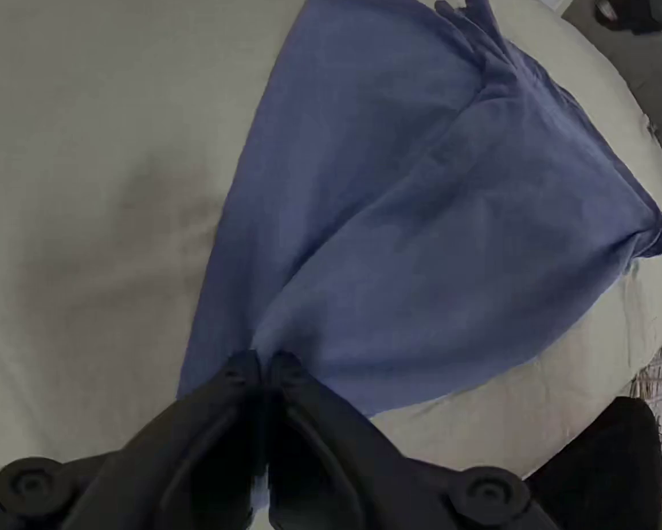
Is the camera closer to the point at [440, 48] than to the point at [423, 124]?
No
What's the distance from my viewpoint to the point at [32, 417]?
Approximately 9.3 centimeters.
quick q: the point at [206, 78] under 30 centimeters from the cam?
Yes
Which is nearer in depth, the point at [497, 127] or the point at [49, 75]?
the point at [49, 75]
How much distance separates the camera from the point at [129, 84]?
15.3 centimeters.
